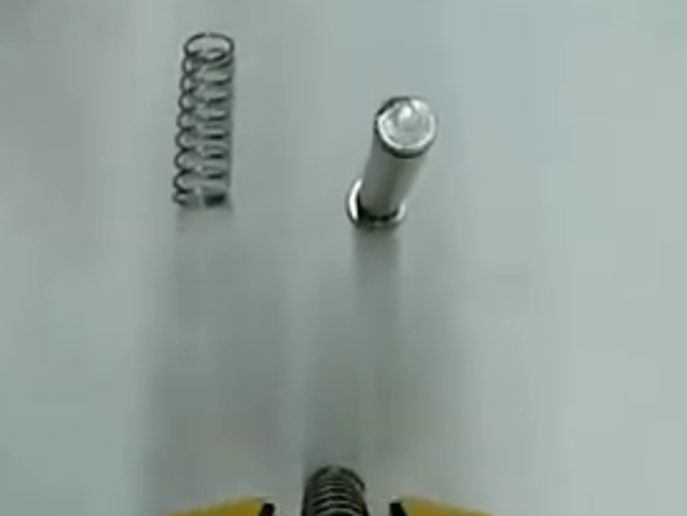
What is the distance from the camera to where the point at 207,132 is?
0.505ft

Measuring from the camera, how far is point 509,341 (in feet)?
0.480

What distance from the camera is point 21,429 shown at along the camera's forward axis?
0.442ft

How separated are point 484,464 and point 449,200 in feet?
0.252

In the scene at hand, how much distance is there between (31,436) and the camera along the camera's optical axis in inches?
5.29

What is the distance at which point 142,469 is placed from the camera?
0.135 metres

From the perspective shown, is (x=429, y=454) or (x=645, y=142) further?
(x=645, y=142)

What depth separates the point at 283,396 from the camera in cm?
14.1

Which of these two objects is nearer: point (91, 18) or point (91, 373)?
point (91, 373)

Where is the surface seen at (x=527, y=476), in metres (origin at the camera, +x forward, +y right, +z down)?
(0.139, 0.054, 0.063)

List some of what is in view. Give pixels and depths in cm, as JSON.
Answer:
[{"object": "bare pin", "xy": [391, 164], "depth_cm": 10.5}, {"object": "loose spring", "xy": [205, 119], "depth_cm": 15.5}]

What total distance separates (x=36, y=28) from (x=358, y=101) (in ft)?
0.403

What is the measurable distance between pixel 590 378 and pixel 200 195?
0.420 ft

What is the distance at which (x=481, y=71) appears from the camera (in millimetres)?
162

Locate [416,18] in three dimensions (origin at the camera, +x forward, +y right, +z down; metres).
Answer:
(0.165, 0.025, -0.080)

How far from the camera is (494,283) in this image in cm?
14.9

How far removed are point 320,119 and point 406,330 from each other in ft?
0.220
